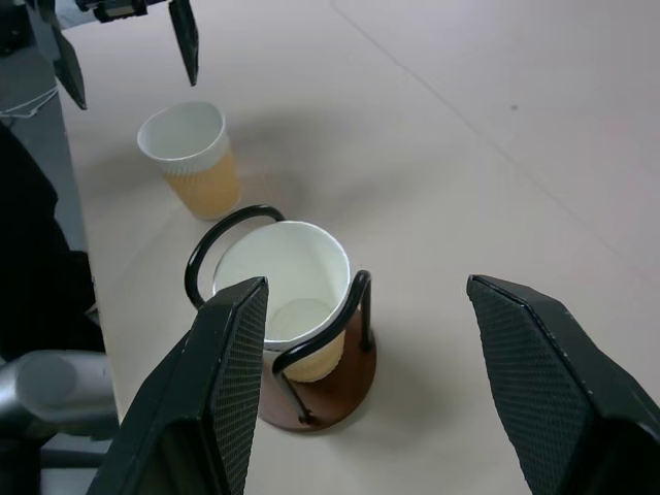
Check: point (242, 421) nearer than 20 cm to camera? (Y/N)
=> Y.
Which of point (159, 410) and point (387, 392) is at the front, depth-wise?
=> Point (159, 410).
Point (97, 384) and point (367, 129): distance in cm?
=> ~39.7 cm.
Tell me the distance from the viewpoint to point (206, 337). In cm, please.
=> ~7.2 cm.
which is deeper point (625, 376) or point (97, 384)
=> Point (97, 384).
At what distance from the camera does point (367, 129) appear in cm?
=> ~41.9 cm.
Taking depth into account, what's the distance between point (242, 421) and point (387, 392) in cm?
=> ~22.3 cm.
